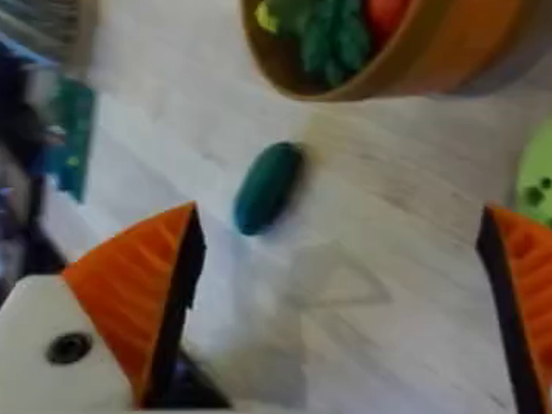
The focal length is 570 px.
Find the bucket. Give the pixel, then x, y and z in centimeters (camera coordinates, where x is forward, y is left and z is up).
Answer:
[481,20], at (24.9, -9.3, 8.5)

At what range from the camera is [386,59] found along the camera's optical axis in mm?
237

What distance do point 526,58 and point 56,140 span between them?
77.1 cm

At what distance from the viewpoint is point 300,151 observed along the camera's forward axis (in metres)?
0.45

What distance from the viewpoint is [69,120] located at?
0.88m

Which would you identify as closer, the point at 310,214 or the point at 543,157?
the point at 543,157

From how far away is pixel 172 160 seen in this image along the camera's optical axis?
63.2 centimetres

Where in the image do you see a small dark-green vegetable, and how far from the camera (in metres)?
(267,185), 0.431 metres

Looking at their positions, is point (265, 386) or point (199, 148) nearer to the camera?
point (265, 386)

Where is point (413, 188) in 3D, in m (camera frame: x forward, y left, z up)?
(0.355, -0.088, 0.012)

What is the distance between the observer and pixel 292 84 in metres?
0.31

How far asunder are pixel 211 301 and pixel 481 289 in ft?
1.00

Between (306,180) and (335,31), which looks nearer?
(335,31)

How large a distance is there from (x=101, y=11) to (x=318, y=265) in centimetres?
56.3

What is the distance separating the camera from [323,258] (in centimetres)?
42.6

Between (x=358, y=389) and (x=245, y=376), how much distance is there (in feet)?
0.46

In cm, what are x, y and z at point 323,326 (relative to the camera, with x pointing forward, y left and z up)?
(42.5, -3.6, -9.0)

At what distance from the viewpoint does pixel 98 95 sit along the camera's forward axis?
818 mm

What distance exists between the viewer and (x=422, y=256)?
1.144 ft
